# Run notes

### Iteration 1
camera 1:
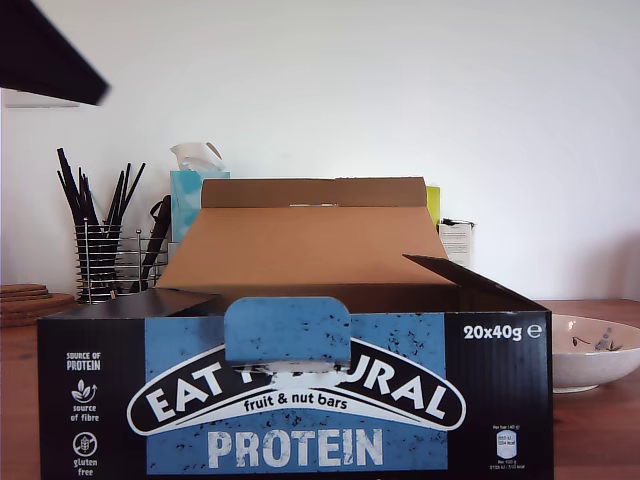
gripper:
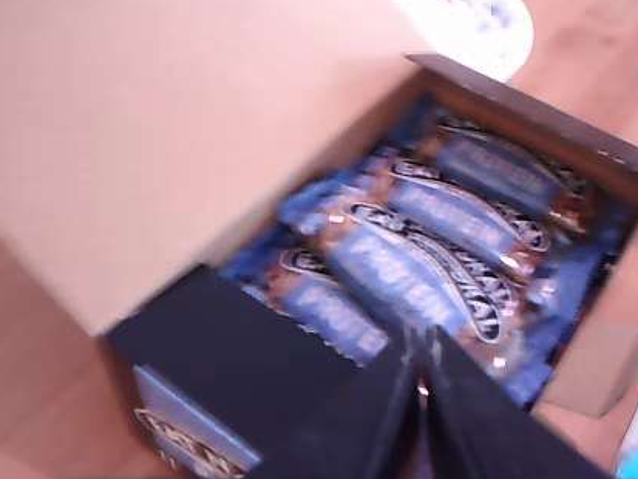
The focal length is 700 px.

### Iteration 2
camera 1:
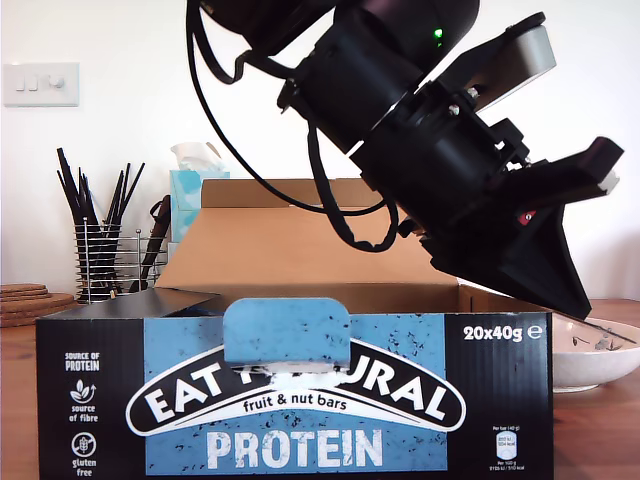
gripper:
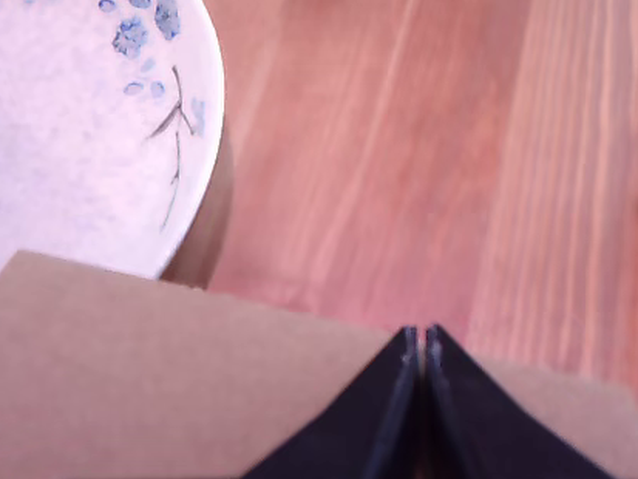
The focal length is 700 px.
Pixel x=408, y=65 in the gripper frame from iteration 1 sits 0.37 meters from the camera.
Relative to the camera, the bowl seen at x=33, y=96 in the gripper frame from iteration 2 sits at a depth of 0.24 meters.
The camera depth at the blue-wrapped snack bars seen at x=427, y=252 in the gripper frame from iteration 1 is 0.31 meters.
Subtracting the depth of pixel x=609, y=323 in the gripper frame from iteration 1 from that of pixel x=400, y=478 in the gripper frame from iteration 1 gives -0.19 meters.
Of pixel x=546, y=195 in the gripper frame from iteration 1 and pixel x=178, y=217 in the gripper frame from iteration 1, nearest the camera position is pixel x=178, y=217 in the gripper frame from iteration 1.
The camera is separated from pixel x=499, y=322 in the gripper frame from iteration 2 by 0.21 meters.
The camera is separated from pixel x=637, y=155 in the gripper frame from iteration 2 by 0.23 meters.
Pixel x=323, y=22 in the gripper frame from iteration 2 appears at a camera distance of 0.26 meters.
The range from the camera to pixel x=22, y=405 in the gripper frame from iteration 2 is 0.13 meters.
